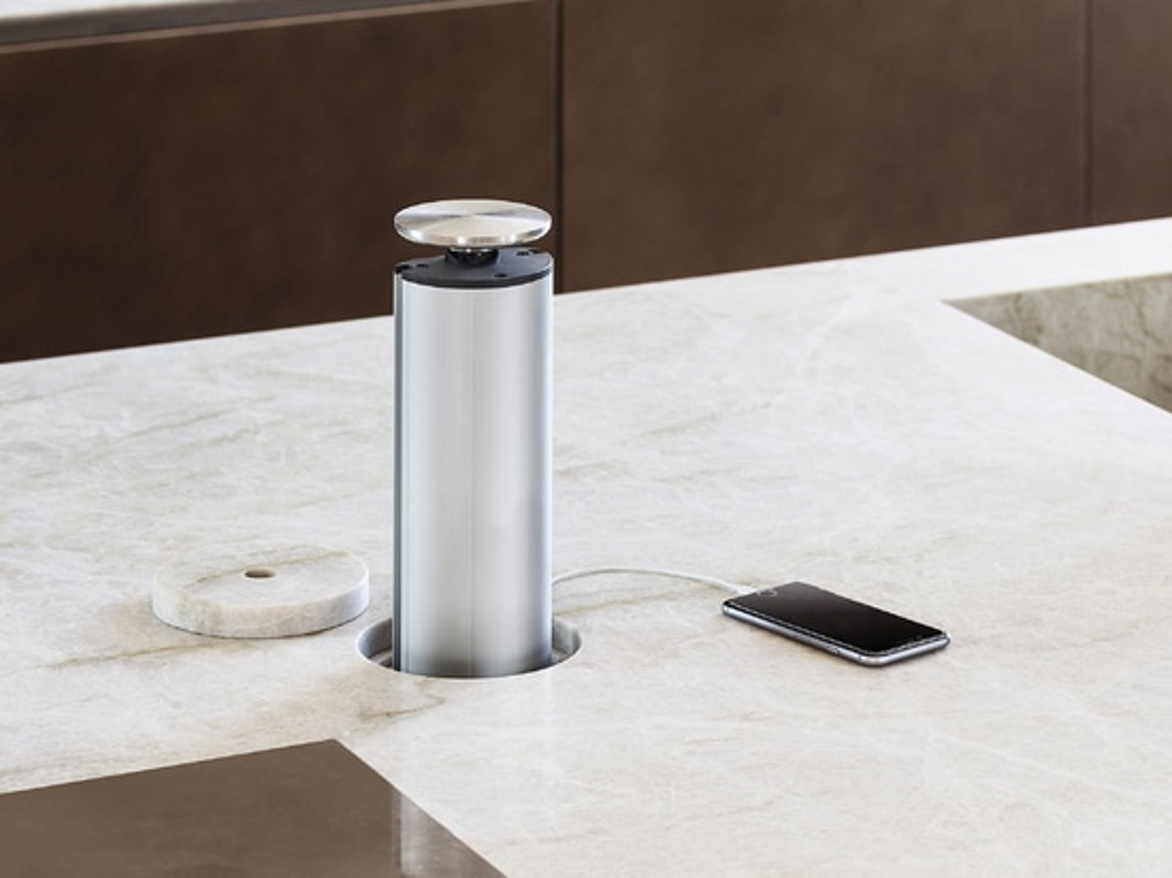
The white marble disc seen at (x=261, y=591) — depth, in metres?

It's roughly 2.319 metres from the lens.

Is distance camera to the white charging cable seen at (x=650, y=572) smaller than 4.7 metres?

Yes.

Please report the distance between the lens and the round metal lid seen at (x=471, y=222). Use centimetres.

220.6 centimetres.

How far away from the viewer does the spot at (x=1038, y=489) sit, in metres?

Depth: 2.546 metres.

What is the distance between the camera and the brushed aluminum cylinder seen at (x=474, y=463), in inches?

Estimated at 87.2 inches.

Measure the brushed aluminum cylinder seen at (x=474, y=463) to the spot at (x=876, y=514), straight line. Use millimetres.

383 millimetres or so.

